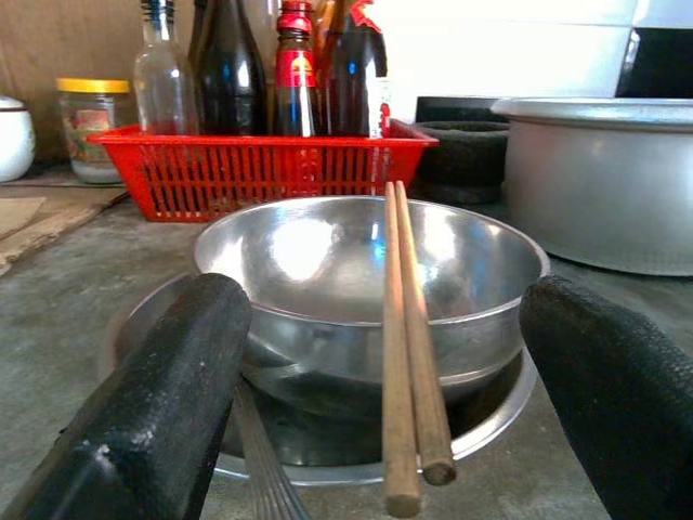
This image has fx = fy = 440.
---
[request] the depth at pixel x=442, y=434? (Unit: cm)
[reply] 7.9
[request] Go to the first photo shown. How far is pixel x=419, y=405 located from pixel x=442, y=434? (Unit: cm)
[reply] 0.8
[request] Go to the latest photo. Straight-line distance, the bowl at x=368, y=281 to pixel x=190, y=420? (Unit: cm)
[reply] 17.7
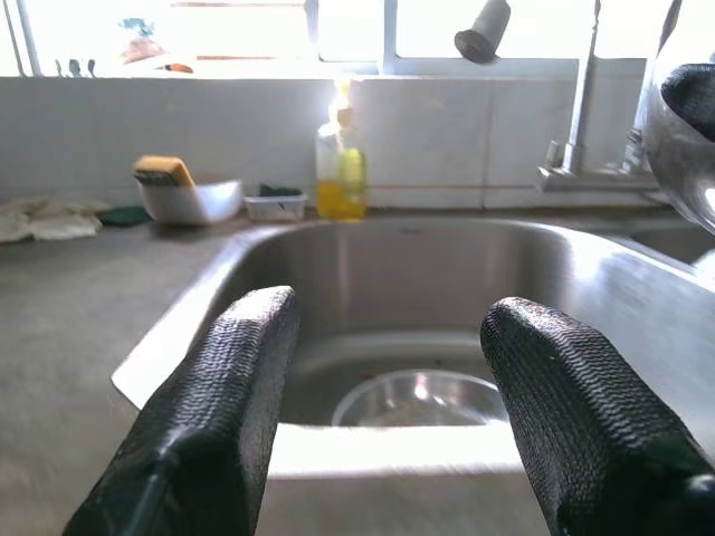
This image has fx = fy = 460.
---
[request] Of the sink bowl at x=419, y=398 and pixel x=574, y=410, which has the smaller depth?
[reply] pixel x=574, y=410
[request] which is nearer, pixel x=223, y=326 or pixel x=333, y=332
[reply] pixel x=223, y=326
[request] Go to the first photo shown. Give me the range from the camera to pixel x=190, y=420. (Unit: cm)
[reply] 6.3
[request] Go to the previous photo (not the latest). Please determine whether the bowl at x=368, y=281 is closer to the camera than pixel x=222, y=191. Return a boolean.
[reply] true
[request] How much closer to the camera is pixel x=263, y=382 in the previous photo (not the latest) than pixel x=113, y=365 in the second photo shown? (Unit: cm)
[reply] 11.4
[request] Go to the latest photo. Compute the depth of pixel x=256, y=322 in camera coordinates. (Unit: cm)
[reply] 7.7
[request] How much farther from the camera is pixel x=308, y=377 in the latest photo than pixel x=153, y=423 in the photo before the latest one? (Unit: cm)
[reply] 52.3
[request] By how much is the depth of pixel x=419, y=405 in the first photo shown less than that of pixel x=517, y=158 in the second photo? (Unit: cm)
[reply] 58.3
